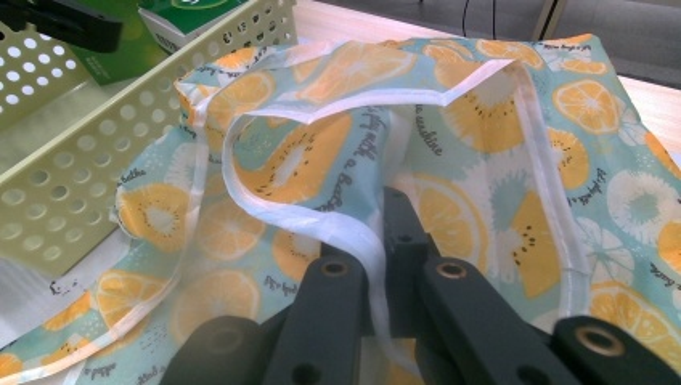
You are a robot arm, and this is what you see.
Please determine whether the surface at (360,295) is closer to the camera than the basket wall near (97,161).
yes
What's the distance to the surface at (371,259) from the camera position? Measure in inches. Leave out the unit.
3.2
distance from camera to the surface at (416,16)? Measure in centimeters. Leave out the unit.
154.2
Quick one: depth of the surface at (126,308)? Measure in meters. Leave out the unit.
0.204
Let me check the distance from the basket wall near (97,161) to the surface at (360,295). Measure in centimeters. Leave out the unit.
22.1
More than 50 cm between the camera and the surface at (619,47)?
yes
